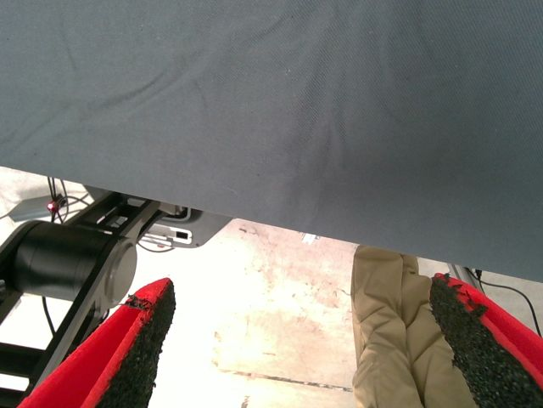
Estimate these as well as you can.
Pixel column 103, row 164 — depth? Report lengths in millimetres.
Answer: 233
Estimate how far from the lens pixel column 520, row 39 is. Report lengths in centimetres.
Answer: 16.8
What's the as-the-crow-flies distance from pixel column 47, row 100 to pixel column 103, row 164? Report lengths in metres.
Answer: 0.051
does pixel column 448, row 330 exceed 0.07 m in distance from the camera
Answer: Yes.
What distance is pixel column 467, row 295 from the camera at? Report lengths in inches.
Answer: 3.3
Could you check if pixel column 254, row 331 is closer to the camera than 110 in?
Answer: Yes.
